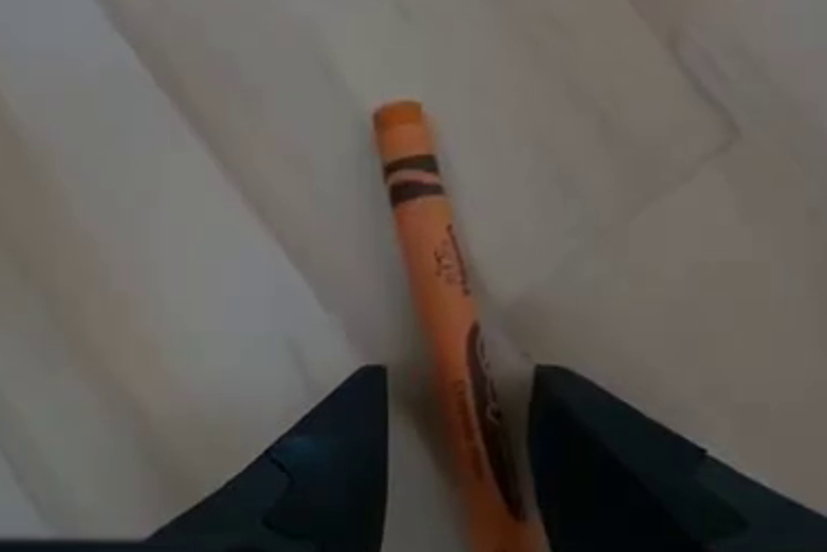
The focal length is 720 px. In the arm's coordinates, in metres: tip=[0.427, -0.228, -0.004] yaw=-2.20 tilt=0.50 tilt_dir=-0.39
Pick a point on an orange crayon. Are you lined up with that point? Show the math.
Orange crayon: at (446, 292)
Going straight down, the gripper lands at: (460, 393)
Error right in the picture ~ -0.002 m
Error up in the picture ~ 0.015 m
Picture right, in the arm's axes = (cos(yaw), sin(yaw)) = (cos(-2.20), sin(-2.20)) = (-0.589, -0.808)
Picture up, in the arm's axes = (-sin(yaw), cos(yaw)) = (0.808, -0.589)
Move = error right * picture right + error up * picture up = -0.002 * (-0.589, -0.808) + 0.015 * (0.808, -0.589) = (0.013, -0.007) m
Goal = tip + move = (0.427, -0.228) + (0.013, -0.007) = (0.440, -0.235) m
Distance to move = sqrt(0.013**2 + (-0.007)**2) = 0.015 m
Lined up (within 0.02 m)? 0.015 < 0.02, so yes
